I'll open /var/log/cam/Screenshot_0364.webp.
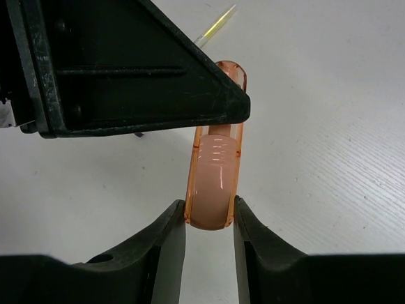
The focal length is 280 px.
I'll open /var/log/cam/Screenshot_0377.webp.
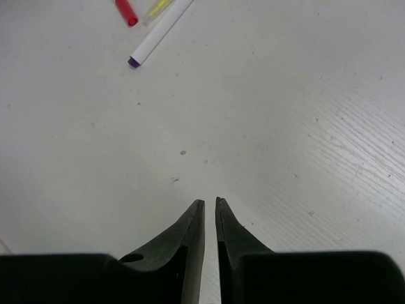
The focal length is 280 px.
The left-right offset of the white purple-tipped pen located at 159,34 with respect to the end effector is 0.055 m to the left.
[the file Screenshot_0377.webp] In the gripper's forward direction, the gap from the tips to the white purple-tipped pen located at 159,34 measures 0.204 m.
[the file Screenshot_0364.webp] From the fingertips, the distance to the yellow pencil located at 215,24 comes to 0.265 m.
